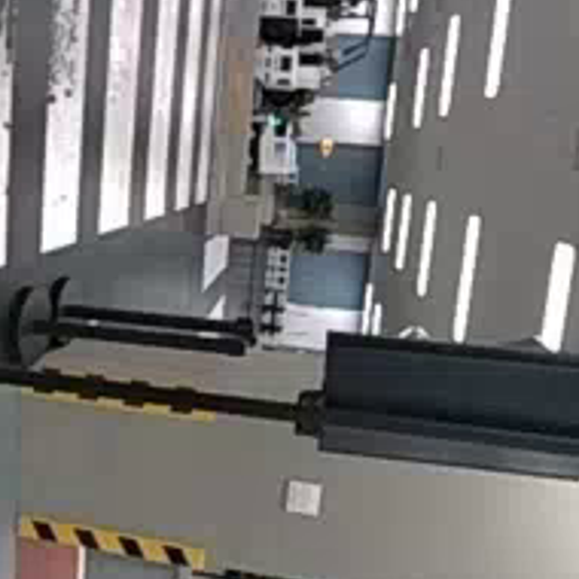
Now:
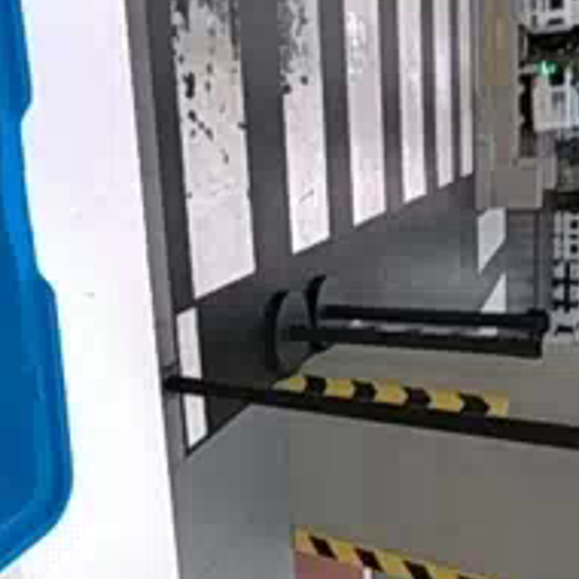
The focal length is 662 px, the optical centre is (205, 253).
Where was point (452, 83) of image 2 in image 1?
[195, 118]
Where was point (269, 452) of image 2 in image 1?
[2, 439]
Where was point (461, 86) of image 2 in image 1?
[203, 122]
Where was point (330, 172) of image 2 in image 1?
[83, 182]
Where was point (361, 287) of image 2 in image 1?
[100, 292]
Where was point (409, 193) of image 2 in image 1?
[150, 212]
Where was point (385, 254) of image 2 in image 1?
[124, 264]
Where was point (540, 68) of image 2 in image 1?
[268, 119]
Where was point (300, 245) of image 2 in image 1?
[48, 246]
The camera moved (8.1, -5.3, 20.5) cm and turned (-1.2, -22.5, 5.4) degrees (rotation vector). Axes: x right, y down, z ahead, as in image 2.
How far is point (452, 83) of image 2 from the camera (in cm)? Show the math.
In image 1: (195, 118)
Lens distortion: small
Without the rotation = (195, 118) rotated by (1.2, 22.5, -5.4) degrees = (453, 82)
Shift in x = 453 - 452 = 1 px, too small to triangulate
Depth ≈ 511.0 cm
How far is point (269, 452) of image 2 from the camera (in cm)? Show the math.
In image 1: (2, 439)
Lens distortion: small
Without the rotation = (2, 439) rotated by (1.2, 22.5, -5.4) degrees = (285, 423)
Shift in y = 423 - 452 = -29 px
Pixels from centre = 423 - 253 = 170 px
Depth = (focal length * move down - pixels from centre * move ahead) / shift = (662 * (-5.3) - 170 * 20.5) / (-29) = (-3508.6 - 3485) / (-29) = -6993.6 / (-29) = 241.2 cm
